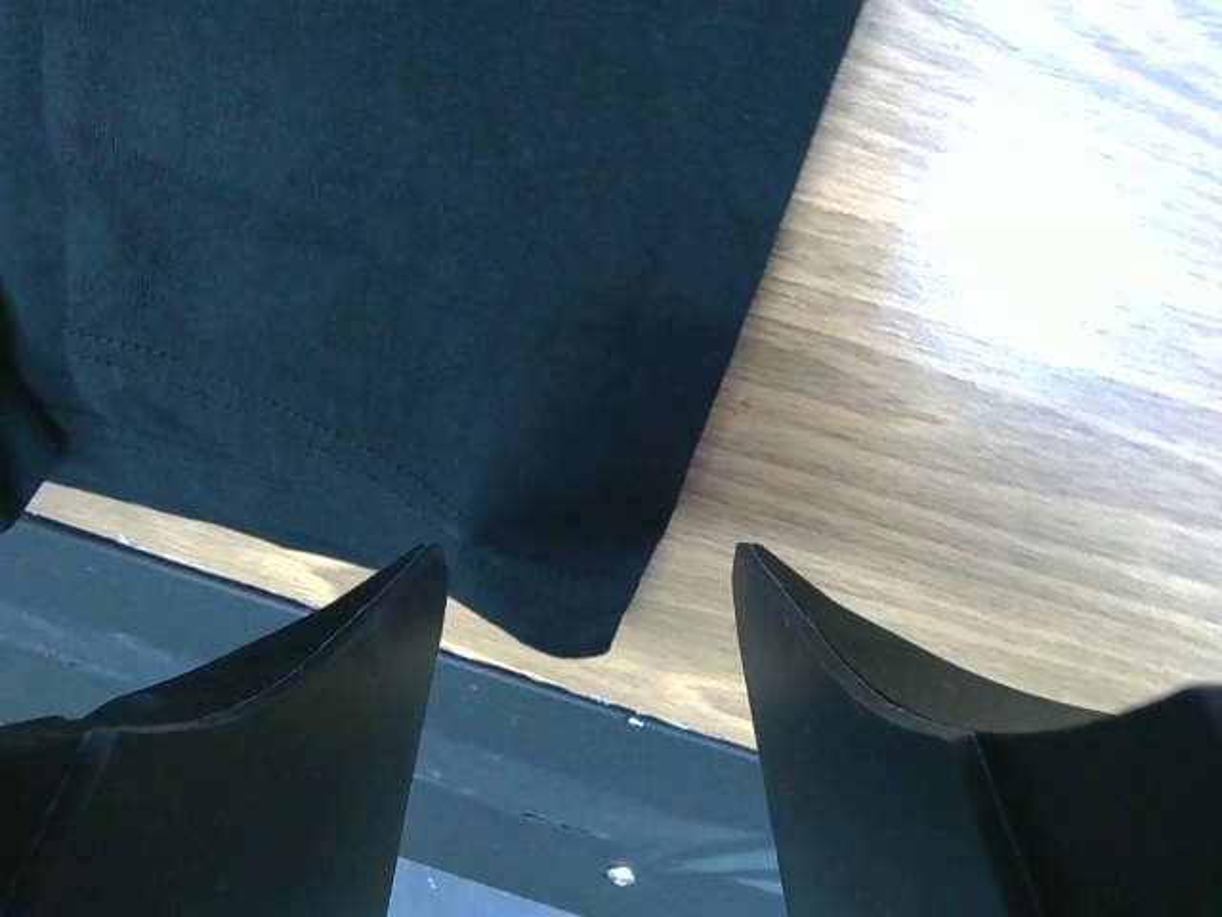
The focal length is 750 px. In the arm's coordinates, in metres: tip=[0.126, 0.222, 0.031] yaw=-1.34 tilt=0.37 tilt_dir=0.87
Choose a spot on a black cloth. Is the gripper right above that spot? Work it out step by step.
Black cloth: pixel (371, 277)
Going straight down, the gripper lands at: (605, 510)
Offset right in the image ≈ -0.045 m
Offset up in the image ≈ 0.050 m
Image right, in the arm's axes = (cos(yaw), sin(yaw)) = (cos(-1.34), sin(-1.34)) = (0.229, -0.973)
Image up, in the arm's axes = (-sin(yaw), cos(yaw)) = (0.973, 0.229)
Move = offset right · image right + offset up · image up = -0.045 · (0.229, -0.973) + 0.050 · (0.973, 0.229) = (0.038, 0.055) m
Target = tip + move = (0.126, 0.222) + (0.038, 0.055) = (0.164, 0.277) m
Distance to move = √(0.038² + 0.055²) = 0.067 m
Lined up (within 0.02 m)? 0.067 ≥ 0.02, so no
